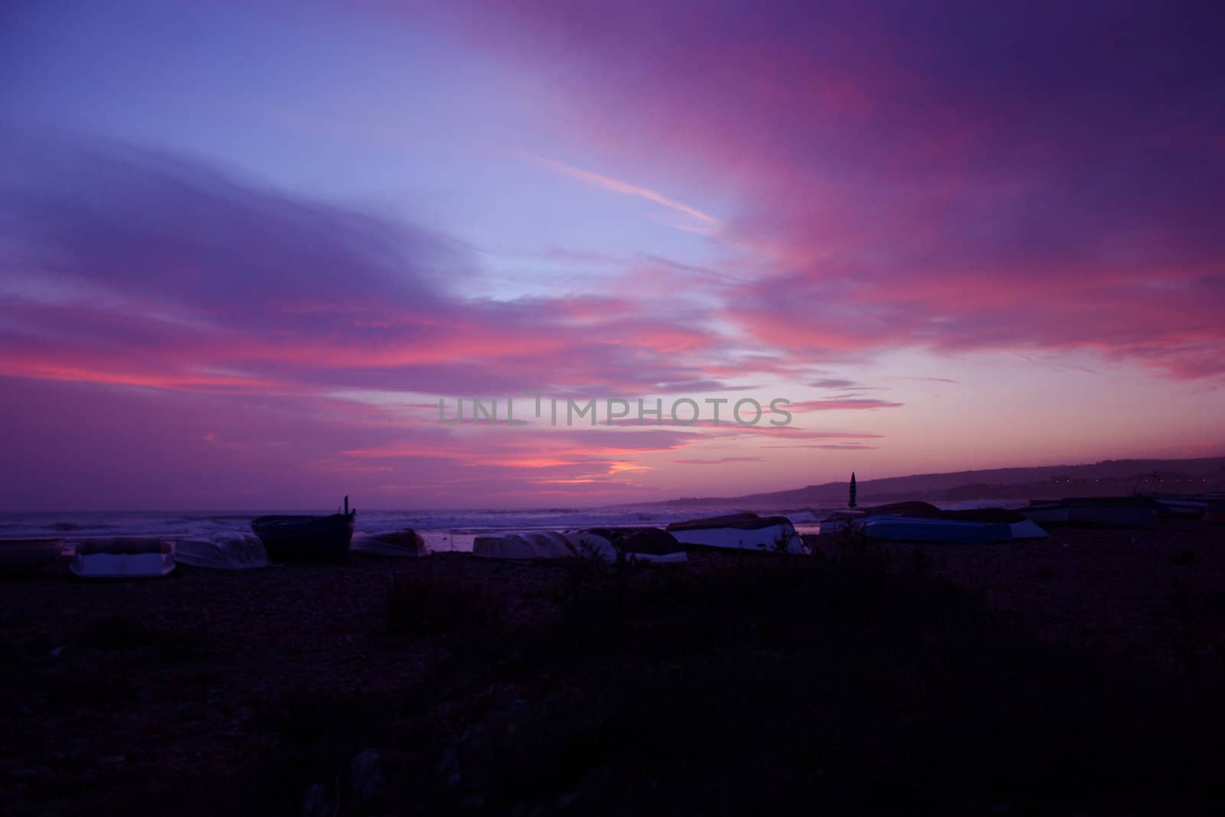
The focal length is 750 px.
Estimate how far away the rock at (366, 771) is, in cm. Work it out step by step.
Endpoints: (367, 748), (366, 800)
Real size ≈ 29.9 cm
Size in pixels = sqrt((367 - 366)^2 + (800 - 748)^2) = 52 px
Distance from the camera = focal length * real size / size in pixels = 750 * 29.9 / 52 = 431.2 cm
